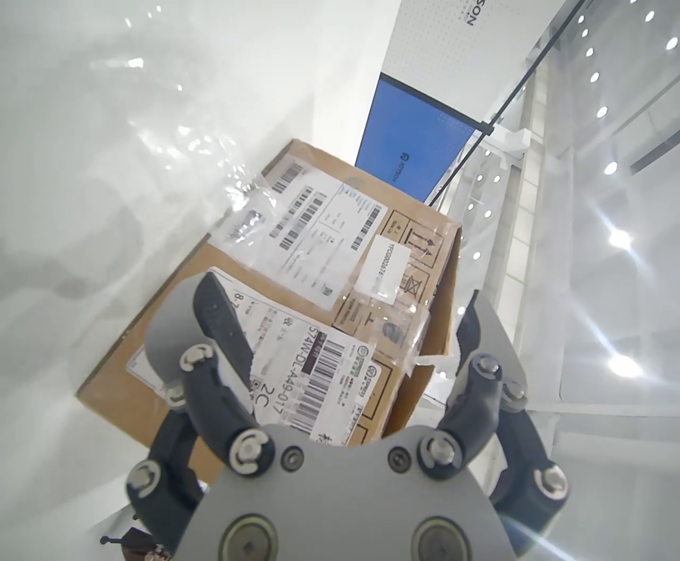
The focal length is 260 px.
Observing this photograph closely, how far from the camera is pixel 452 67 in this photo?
1786 millimetres

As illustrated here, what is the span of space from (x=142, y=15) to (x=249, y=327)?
14.2 centimetres

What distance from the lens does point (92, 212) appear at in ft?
0.308

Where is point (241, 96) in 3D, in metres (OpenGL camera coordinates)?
(-0.059, 0.103, -0.137)

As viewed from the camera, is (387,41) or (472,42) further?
(472,42)

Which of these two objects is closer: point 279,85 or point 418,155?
point 279,85

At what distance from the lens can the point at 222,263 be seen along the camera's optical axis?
165 millimetres

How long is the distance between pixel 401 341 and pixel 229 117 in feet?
0.556

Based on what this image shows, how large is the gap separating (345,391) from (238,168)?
0.526 feet

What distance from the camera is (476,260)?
8.382 m

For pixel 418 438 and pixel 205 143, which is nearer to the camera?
pixel 418 438

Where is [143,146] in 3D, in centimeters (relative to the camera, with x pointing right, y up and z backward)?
(-8.5, 5.5, -10.0)

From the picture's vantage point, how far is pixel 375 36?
263mm

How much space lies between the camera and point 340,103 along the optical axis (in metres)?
0.275

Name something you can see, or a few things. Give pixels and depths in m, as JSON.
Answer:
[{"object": "labels", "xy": [320, 223], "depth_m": 0.190}]

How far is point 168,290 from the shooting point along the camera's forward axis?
15.7cm

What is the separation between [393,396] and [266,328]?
0.295ft

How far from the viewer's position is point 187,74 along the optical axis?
3.99 inches
